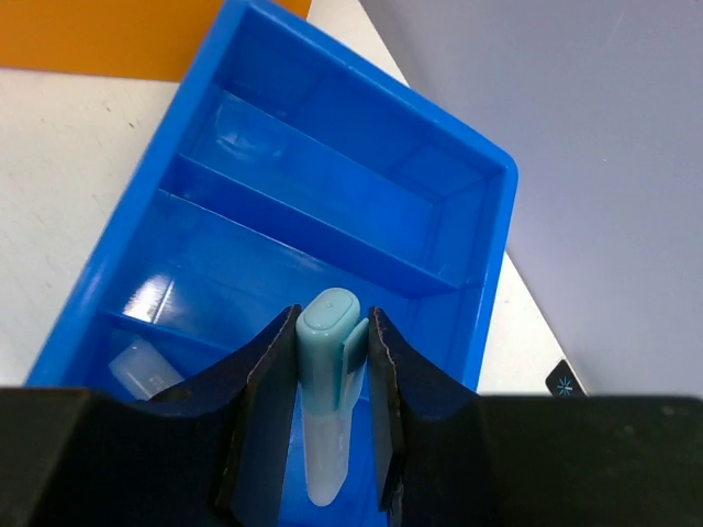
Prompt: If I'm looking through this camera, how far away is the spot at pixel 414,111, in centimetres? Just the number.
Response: 25.3

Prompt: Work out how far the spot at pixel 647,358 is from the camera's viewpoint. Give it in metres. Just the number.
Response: 0.332

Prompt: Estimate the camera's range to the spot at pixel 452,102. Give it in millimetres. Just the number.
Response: 340

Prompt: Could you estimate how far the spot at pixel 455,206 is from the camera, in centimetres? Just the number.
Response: 30.6

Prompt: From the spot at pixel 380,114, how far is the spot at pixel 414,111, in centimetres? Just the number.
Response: 2.2

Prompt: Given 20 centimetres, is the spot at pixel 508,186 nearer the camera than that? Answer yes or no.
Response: No.

